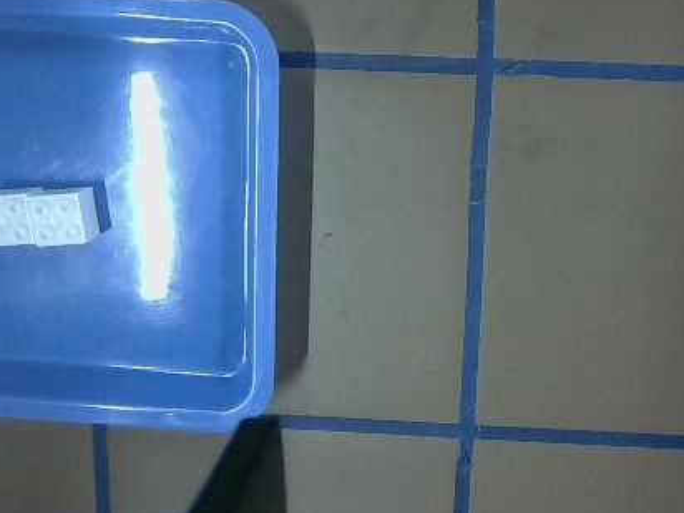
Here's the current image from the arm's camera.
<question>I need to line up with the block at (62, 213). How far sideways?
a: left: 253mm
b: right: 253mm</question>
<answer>a</answer>
